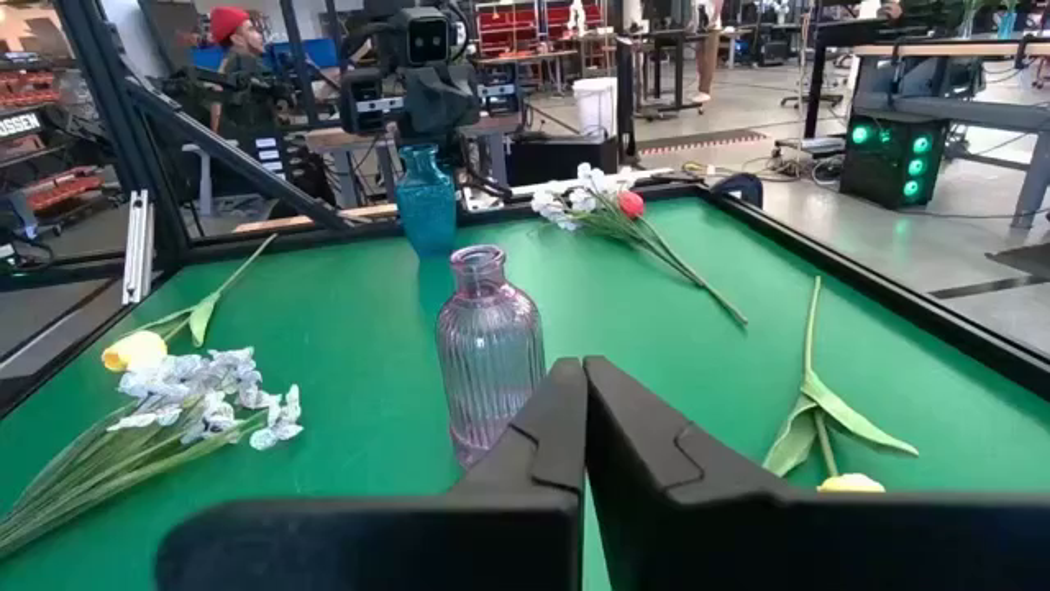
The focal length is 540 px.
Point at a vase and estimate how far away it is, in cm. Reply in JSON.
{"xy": [489, 335], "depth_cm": 26.9}
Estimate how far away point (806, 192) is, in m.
3.384
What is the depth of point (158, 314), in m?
0.577
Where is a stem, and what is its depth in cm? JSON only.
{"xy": [822, 427], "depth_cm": 31.0}
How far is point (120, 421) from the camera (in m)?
0.337
